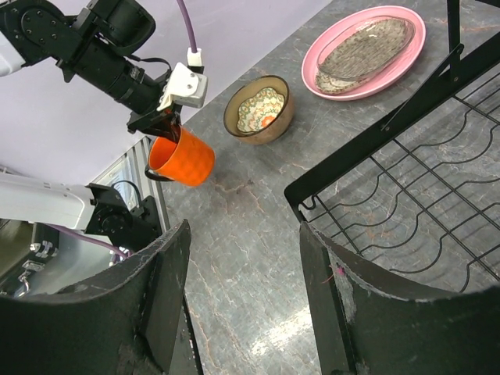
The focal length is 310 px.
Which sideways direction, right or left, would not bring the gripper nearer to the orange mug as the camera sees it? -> right
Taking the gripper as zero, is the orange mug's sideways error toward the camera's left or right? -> left
